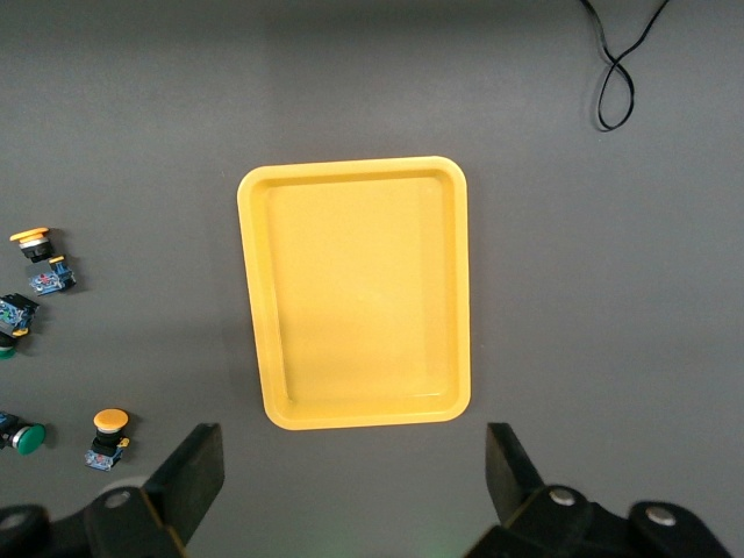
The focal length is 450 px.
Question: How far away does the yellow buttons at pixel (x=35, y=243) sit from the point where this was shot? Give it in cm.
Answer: 53.7 cm

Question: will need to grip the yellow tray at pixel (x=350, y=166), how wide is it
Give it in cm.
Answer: 26.5 cm

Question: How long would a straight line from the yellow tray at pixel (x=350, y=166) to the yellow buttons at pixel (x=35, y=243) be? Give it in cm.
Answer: 39.1 cm

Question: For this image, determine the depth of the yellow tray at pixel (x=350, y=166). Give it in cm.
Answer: 51.5 cm

